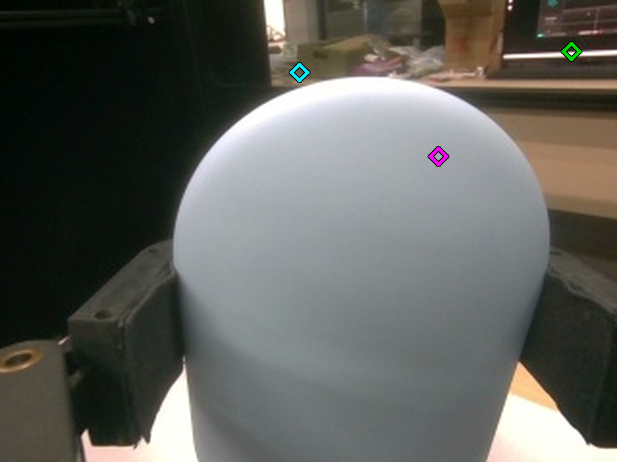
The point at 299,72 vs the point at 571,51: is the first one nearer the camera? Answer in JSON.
{"answer": false}
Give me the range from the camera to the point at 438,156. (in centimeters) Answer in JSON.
{"answer_cm": 7.3}
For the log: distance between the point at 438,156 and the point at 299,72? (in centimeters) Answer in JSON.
{"answer_cm": 199.5}
